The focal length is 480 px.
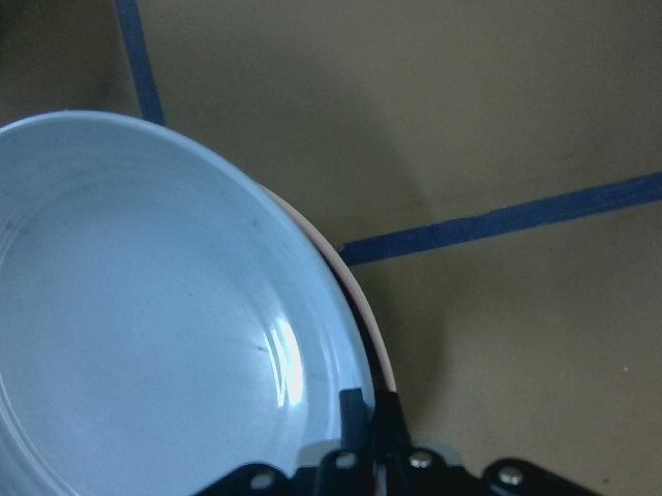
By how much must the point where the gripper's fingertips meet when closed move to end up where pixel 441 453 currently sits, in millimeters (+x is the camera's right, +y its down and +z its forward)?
(15, -7, -41)

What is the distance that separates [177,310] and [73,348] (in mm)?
55

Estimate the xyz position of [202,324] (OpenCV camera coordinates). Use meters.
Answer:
(-0.054, 0.032, 0.200)

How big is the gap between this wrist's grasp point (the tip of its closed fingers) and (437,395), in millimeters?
50

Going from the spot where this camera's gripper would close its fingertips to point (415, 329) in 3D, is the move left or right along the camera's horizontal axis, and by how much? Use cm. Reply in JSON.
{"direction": "right", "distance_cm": 2.2}

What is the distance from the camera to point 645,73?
172 millimetres

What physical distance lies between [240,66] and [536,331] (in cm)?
16.2

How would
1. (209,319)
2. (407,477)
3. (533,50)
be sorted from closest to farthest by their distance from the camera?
(407,477), (533,50), (209,319)

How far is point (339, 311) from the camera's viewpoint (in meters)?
0.159

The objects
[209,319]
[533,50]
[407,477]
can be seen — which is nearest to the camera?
[407,477]

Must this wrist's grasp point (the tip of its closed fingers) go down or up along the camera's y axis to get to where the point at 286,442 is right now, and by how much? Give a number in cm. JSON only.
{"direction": "down", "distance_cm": 2.1}

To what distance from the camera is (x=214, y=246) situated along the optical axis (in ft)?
0.613

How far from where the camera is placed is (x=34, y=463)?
222 millimetres

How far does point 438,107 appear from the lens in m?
0.188

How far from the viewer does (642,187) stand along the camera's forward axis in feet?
0.576

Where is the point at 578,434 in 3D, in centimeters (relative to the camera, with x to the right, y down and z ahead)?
(9.7, 7.4, 18.9)

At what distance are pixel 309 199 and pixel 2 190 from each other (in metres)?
0.117

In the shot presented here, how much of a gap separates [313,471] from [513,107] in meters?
0.146

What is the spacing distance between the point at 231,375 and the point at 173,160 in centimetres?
9.2

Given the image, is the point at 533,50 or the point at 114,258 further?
the point at 114,258

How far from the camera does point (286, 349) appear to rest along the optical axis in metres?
0.190

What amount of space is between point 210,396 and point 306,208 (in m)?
0.089

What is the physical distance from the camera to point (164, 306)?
0.663 feet

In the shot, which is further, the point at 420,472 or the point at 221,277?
the point at 221,277

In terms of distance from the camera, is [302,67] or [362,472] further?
[302,67]

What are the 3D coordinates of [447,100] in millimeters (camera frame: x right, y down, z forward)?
(44, -57, 187)

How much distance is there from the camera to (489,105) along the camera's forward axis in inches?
7.25
